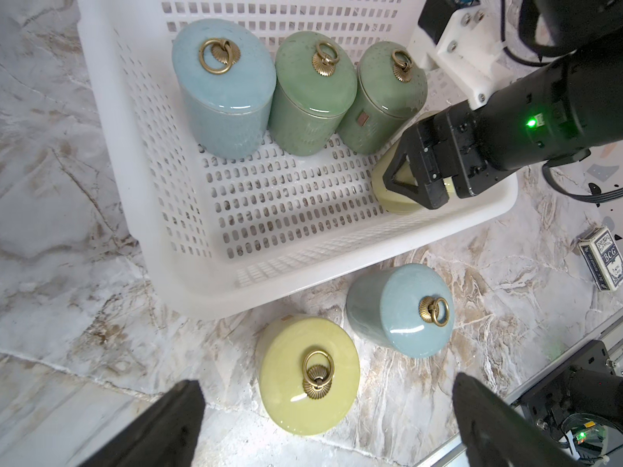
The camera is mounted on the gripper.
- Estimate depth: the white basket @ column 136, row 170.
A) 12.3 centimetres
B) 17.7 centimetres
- B)
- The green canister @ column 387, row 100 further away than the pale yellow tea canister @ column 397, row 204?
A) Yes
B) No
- B)
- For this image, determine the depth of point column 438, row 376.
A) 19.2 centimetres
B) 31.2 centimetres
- B)
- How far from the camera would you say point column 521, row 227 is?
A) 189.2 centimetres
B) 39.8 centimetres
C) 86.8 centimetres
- B)
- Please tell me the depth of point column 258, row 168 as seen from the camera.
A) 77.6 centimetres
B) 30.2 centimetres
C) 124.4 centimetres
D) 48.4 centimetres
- B)
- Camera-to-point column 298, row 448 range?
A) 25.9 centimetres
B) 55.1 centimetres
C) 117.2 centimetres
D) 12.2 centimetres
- A)
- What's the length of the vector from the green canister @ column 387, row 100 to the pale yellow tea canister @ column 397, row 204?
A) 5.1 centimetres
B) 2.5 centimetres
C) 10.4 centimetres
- C)
